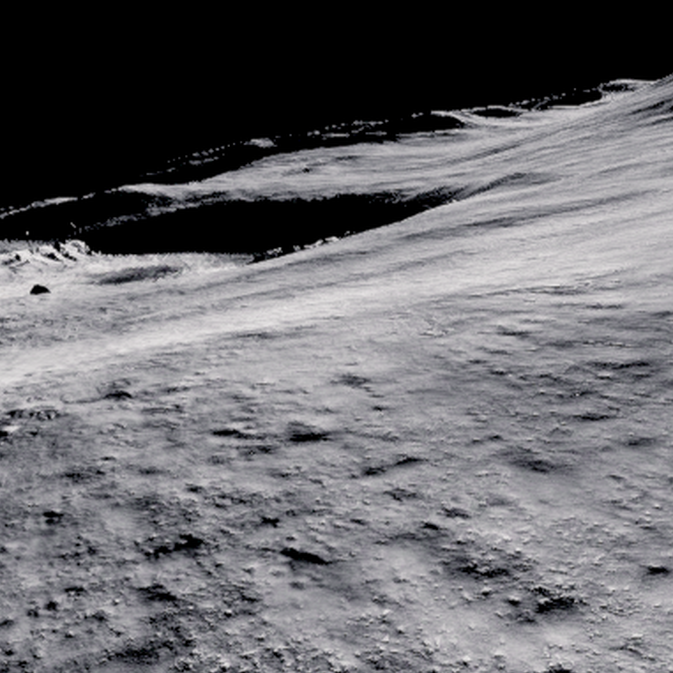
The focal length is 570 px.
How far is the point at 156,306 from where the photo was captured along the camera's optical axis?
167 feet

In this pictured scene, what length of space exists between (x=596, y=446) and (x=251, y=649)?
6483mm

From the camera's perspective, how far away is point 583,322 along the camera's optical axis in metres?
15.6

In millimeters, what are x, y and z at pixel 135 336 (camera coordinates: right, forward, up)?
(-12414, 35298, 10)

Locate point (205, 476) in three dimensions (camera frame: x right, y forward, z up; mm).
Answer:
(-2672, 11740, -2861)

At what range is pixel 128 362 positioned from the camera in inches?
920

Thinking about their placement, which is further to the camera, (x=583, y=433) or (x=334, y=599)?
(x=583, y=433)

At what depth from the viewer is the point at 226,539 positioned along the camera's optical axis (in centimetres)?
953

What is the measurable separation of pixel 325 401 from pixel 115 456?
5.11m

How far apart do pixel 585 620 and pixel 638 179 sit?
6644 cm

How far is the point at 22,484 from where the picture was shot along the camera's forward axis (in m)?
13.0

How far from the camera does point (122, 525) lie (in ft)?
34.8

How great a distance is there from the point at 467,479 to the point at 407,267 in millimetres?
32253

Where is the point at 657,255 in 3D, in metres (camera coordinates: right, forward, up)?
(12.54, 21.64, 3.17)

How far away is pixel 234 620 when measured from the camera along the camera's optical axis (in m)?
7.78

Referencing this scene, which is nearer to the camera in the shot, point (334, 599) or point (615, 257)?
point (334, 599)

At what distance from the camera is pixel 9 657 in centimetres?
803

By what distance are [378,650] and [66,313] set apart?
58.9 metres

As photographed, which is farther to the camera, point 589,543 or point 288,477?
point 288,477

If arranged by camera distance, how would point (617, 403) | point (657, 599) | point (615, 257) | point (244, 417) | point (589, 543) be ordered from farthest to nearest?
point (615, 257) → point (244, 417) → point (617, 403) → point (589, 543) → point (657, 599)

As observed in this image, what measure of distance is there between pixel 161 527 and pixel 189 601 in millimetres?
2249

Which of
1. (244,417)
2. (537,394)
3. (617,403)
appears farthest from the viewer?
(244,417)

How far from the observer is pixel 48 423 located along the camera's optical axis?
16839 mm
